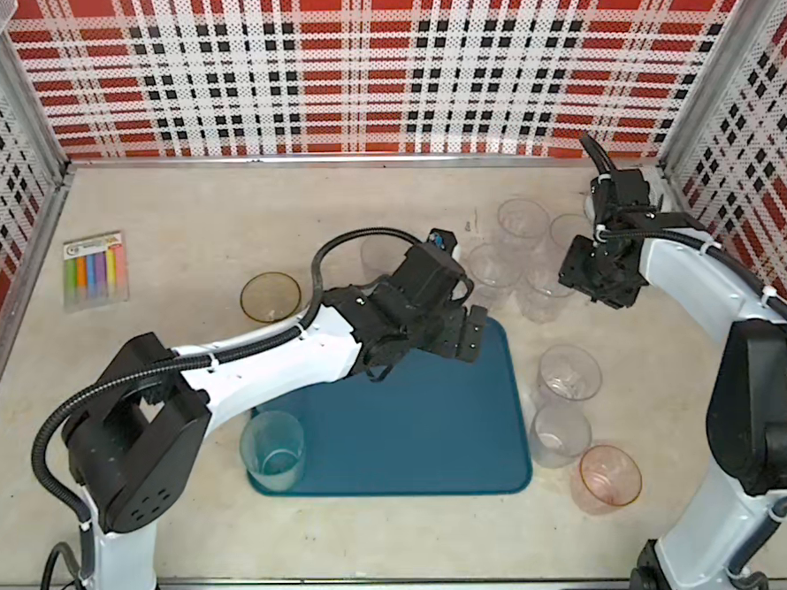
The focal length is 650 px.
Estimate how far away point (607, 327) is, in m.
1.006
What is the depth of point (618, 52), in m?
1.104
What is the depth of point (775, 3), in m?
0.972
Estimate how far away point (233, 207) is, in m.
1.148
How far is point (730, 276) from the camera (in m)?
0.583
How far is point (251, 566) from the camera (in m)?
0.788
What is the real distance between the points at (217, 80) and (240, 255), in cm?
31.3
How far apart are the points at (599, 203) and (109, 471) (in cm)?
61.5
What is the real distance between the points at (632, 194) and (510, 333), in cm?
31.1
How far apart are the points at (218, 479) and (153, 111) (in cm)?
67.0
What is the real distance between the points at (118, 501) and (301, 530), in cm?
42.2
